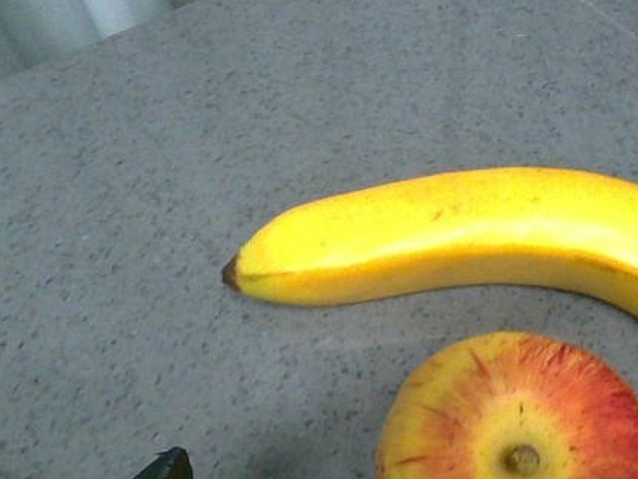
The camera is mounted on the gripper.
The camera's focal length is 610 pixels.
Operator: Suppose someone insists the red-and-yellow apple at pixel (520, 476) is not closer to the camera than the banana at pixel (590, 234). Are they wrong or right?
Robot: wrong
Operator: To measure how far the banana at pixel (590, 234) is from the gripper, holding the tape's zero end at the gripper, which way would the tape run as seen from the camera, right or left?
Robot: right
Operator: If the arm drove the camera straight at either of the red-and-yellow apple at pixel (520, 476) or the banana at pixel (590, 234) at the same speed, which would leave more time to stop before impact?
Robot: the banana
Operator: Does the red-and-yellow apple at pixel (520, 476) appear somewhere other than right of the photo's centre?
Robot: no
